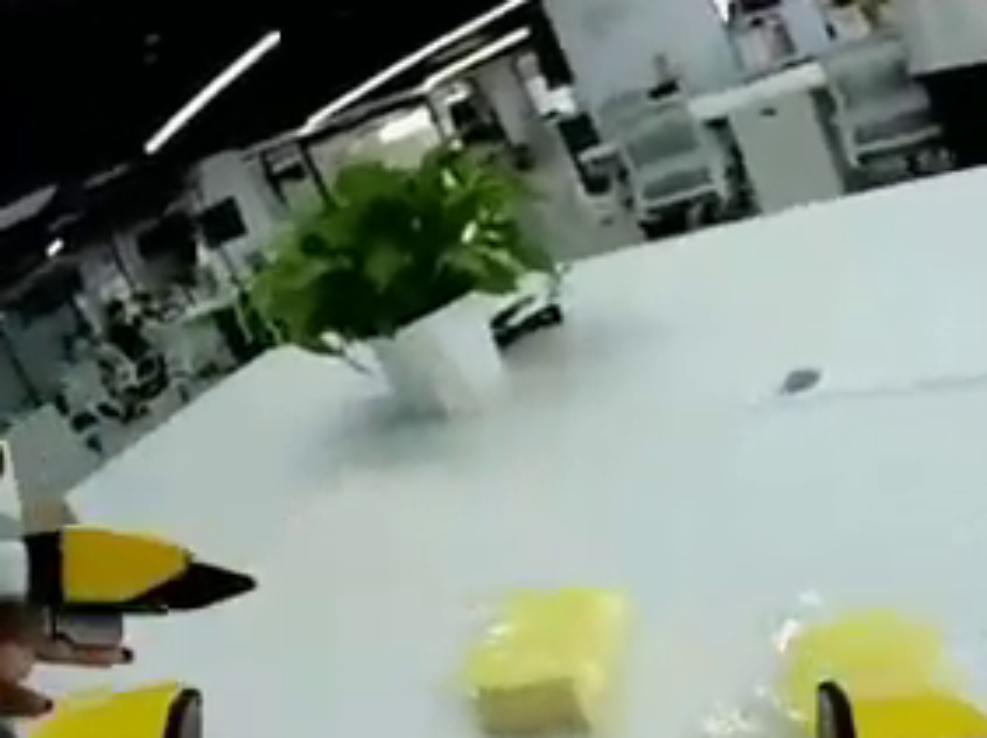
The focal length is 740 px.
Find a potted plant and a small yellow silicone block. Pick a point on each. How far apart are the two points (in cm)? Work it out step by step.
Potted plant: pixel (383, 271), depth ~ 78.2 cm
Small yellow silicone block: pixel (540, 673), depth ~ 36.2 cm
Gap across the image ~ 30.6 cm
Depth gap = 78.2 - 36.2 = 42.0 cm
Total distance = sqrt(gap across the image**2 + depth gap**2) = sqrt(30.6**2 + 42.0**2) = 52.0 cm
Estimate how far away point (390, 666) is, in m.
0.490
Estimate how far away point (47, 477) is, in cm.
273.2
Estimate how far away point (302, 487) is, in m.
0.913
